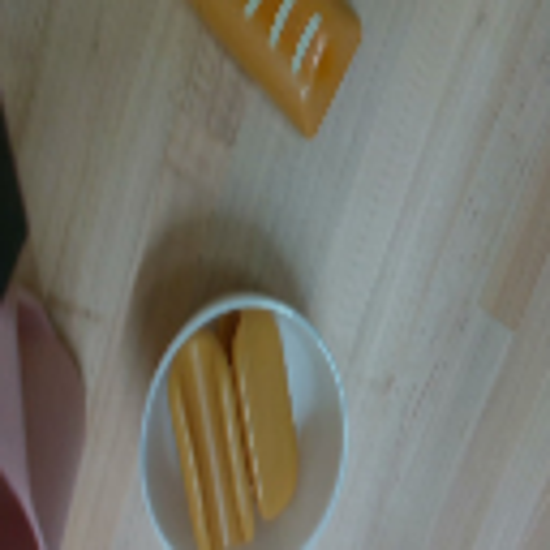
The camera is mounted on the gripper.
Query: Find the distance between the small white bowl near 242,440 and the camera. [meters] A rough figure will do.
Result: That's 0.29 meters.
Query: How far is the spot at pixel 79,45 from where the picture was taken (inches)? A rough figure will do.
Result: It's roughly 10 inches from the lens.
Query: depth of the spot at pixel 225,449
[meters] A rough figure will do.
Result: Estimated at 0.28 meters.
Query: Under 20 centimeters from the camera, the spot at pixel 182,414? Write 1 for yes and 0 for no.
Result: 0
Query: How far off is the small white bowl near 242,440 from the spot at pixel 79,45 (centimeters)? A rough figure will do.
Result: Around 17 centimeters, point to point.
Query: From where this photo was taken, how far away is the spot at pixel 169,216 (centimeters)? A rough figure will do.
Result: 29 centimeters or so.
